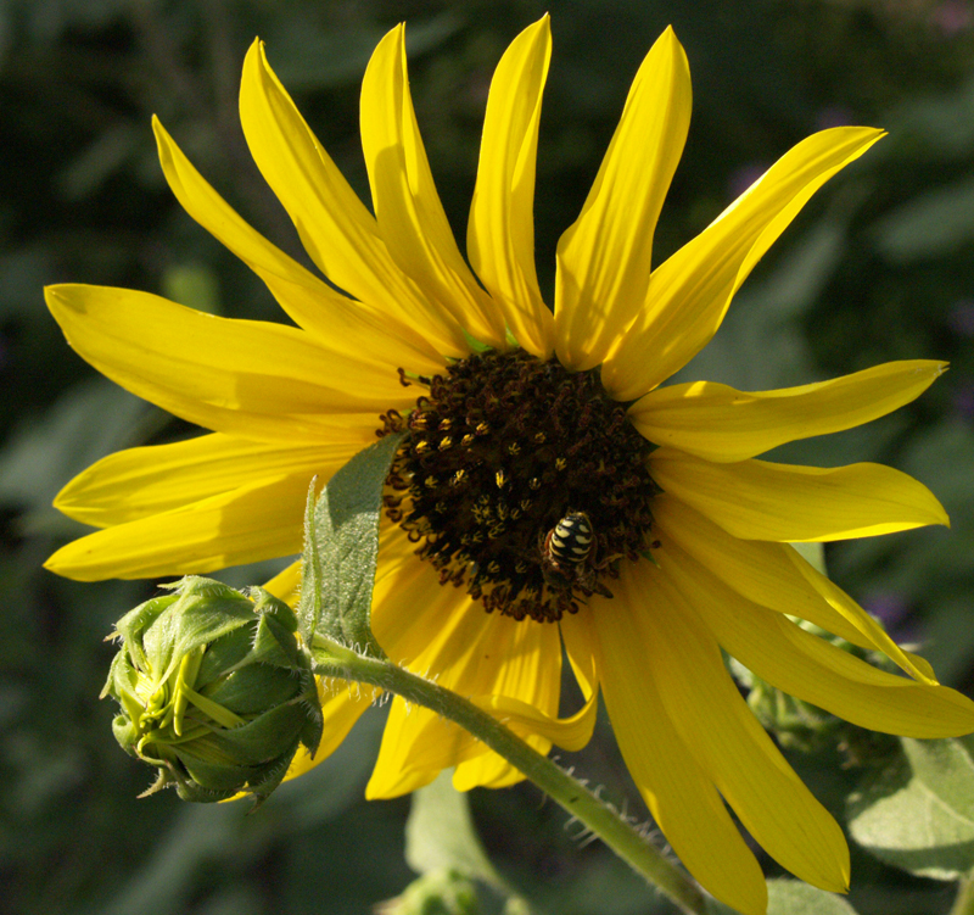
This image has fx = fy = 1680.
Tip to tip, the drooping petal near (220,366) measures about 4.1 centimeters.
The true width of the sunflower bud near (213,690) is 2.1 centimeters.
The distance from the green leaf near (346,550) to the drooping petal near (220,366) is 3.6 centimeters.
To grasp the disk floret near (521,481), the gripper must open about 2.8 centimeters.
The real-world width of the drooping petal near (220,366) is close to 1.2 centimeters.
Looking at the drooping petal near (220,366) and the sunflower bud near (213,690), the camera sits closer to the sunflower bud.
